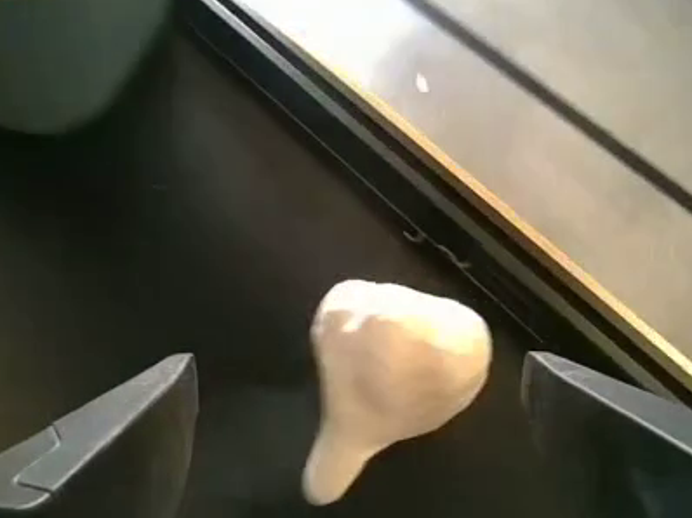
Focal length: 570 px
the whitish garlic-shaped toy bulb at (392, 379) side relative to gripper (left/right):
Right
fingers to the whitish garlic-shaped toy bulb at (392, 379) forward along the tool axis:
4.5 cm
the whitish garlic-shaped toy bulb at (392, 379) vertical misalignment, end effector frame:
2.7 cm down
